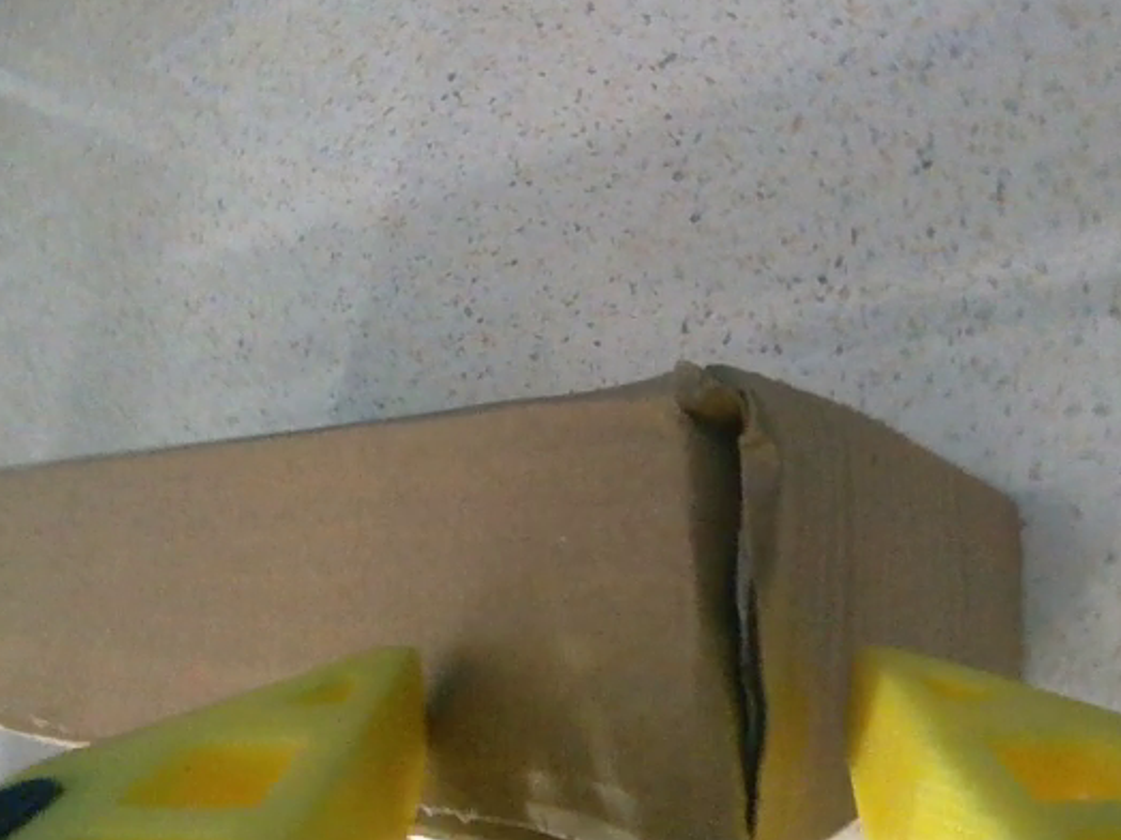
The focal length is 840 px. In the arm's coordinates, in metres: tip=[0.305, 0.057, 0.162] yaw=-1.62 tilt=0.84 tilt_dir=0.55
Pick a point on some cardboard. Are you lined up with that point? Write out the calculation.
Cardboard: at (636, 580)
Spot straight below the gripper: (636, 691)
Offset right in the picture ≈ 0.006 m
Offset up in the picture ≈ 0.012 m
Picture right, in the arm's axes = (cos(yaw), sin(yaw)) = (cos(-1.62), sin(-1.62)) = (-0.049, -0.999)
Picture up, in the arm's axes = (-sin(yaw), cos(yaw)) = (0.999, -0.049)
Move = offset right × picture right + offset up × picture up = 0.006 × (-0.049, -0.999) + 0.012 × (0.999, -0.049) = (0.012, -0.007) m
Goal = tip + move = (0.305, 0.057) + (0.012, -0.007) = (0.317, 0.050) m
Length of the move = √(0.012² + (-0.007)²) = 0.014 m
Lined up (within 0.02 m)? 0.014 < 0.02, so yes
